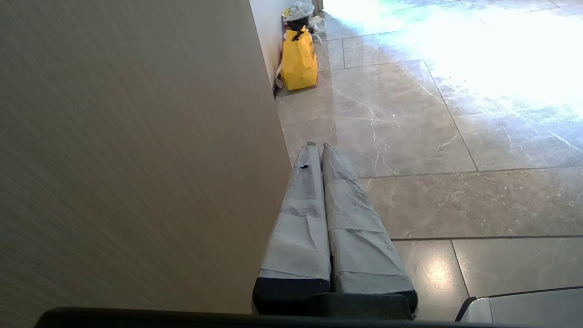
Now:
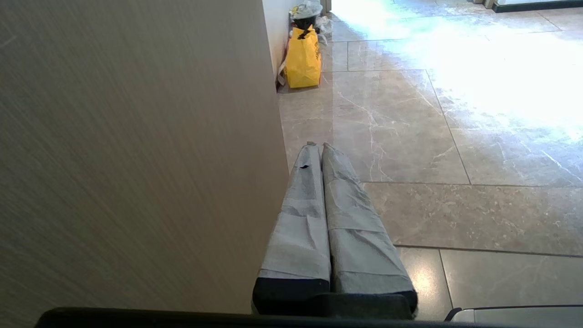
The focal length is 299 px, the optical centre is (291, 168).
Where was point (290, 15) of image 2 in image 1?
[283, 18]
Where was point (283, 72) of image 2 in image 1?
[280, 75]
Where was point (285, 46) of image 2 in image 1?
[280, 49]
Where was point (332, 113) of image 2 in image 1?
[332, 111]
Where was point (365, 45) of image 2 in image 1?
[360, 40]
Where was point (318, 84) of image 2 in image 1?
[316, 84]
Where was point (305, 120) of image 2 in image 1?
[306, 120]
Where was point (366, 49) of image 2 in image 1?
[362, 44]
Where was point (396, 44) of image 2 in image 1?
[391, 36]
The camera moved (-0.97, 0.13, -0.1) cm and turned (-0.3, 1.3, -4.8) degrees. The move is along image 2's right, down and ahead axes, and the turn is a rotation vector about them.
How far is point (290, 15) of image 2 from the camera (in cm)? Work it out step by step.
Same point in image 1: (283, 18)
Lens distortion: small
Corrected for the turn = (283, 18) rotated by (0.3, -1.3, 4.8) degrees = (289, 16)
Shift in x = 289 − 290 = -1 px, too small to triangulate
Depth ≈ 187.7 cm
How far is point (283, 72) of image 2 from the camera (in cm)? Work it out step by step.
Same point in image 1: (280, 75)
Lens distortion: small
Corrected for the turn = (280, 75) rotated by (0.3, -1.3, 4.8) degrees = (281, 72)
Shift in x = 281 − 283 = -2 px, too small to triangulate
Depth ≈ 156.3 cm
